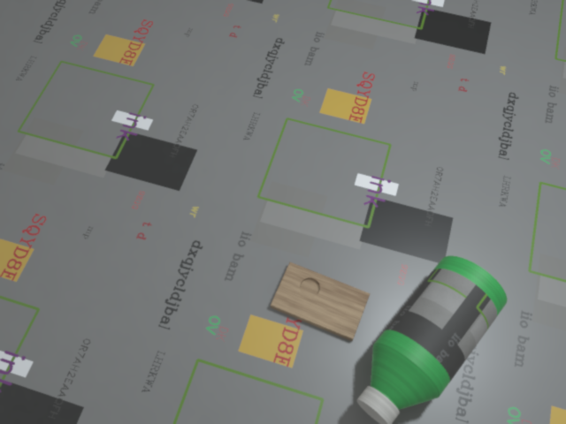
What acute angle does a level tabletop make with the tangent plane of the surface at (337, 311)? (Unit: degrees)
0
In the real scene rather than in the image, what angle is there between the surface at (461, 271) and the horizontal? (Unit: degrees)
24
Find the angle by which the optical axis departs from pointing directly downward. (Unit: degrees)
26
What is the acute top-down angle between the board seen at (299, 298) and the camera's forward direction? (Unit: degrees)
67
